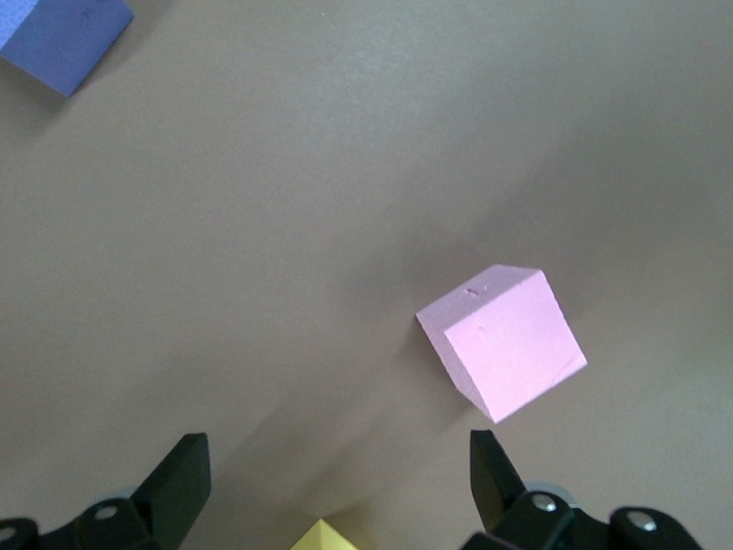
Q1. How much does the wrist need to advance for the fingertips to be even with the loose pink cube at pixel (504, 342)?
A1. 77mm

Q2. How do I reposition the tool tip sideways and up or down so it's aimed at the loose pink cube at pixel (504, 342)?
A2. Right 85mm, up 16mm

